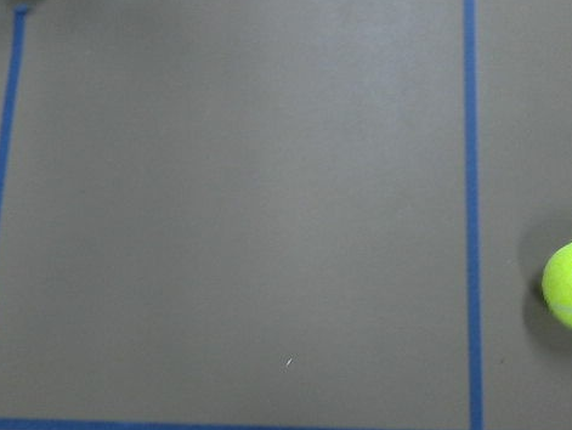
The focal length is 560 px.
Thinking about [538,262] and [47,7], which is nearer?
[538,262]

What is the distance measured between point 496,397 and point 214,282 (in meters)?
0.24

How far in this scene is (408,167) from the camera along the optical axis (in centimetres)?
47.6

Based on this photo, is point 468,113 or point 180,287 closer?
point 180,287

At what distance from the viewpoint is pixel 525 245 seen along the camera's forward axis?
1.523 ft

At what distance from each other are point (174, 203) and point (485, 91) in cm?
28.2

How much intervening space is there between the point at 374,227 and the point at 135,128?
0.22 meters

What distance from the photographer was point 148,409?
17.03 inches

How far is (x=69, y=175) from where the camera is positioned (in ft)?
1.54

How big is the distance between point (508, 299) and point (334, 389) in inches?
6.15

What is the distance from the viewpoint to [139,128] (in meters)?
0.48

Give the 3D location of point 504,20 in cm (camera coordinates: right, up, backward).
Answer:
(19.2, 17.1, -50.5)

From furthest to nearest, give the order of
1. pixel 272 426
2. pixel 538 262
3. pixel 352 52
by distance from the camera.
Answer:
1. pixel 352 52
2. pixel 538 262
3. pixel 272 426

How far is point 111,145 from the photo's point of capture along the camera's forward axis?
1.563 ft

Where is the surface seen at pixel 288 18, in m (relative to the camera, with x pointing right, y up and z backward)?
(0.002, 0.175, -0.503)

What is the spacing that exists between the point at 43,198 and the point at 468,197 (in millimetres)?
356

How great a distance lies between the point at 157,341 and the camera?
0.44 m

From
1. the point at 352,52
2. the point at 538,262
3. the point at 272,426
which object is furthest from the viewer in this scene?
the point at 352,52

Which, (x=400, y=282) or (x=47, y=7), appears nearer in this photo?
(x=400, y=282)

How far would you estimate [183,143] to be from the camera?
47.8 centimetres

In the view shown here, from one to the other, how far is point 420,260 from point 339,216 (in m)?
0.07

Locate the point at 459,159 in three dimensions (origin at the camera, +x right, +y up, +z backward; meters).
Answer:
(0.145, 0.046, -0.478)

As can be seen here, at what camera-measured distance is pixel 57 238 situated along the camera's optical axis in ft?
1.51
